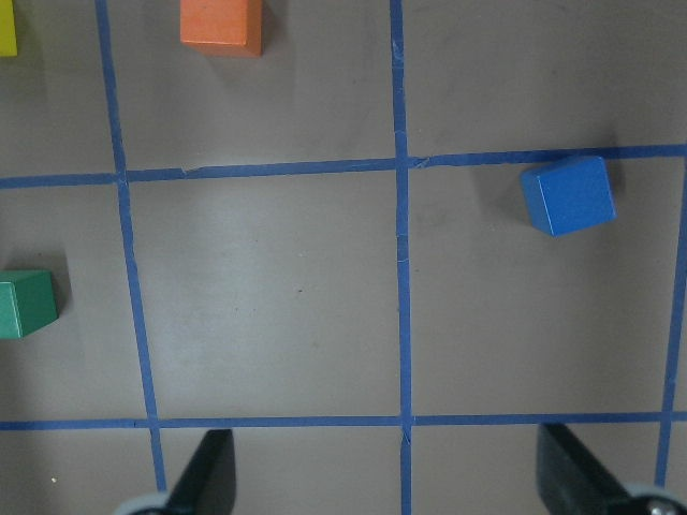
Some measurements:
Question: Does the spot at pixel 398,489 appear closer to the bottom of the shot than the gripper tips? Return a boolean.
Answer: True.

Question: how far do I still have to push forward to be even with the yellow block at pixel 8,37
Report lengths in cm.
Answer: 27.1 cm.

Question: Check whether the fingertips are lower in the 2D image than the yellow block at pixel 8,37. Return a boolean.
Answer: True.

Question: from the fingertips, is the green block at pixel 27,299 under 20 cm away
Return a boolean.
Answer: False

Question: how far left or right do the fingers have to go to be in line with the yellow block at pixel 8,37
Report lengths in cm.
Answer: Left by 29.1 cm.

